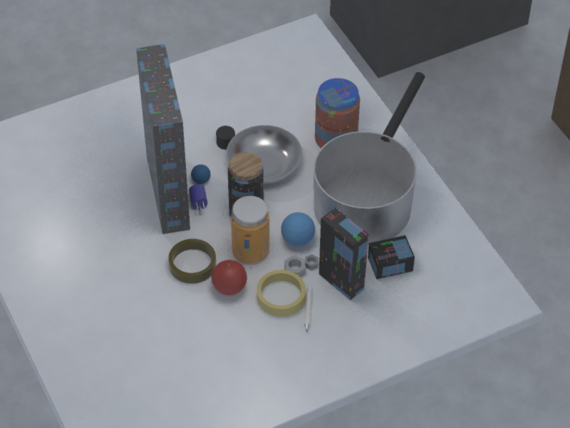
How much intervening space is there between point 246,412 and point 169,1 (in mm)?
2254

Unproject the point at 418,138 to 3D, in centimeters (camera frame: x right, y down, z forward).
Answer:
(38.4, -21.6, 429.8)

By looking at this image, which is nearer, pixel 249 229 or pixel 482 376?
pixel 249 229

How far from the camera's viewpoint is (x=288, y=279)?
2.858 meters

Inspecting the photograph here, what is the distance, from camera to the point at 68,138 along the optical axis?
10.168ft

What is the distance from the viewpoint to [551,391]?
374.6 cm

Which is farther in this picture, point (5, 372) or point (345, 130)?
point (5, 372)

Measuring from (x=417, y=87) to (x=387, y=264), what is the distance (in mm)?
396

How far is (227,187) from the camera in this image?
301.5 cm

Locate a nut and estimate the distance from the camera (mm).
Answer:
[296,262], 2882 mm

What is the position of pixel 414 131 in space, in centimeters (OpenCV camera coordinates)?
(37.3, -23.7, 431.6)

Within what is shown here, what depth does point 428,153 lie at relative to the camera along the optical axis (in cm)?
426.1

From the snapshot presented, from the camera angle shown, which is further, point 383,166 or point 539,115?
point 539,115

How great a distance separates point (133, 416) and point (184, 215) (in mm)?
436

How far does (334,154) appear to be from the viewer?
9.771 ft

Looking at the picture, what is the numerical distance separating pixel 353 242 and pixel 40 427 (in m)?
1.293

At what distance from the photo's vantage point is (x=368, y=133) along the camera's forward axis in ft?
9.710

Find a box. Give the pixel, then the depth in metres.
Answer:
(343, 253), 2.755 metres

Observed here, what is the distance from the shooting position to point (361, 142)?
117.26 inches
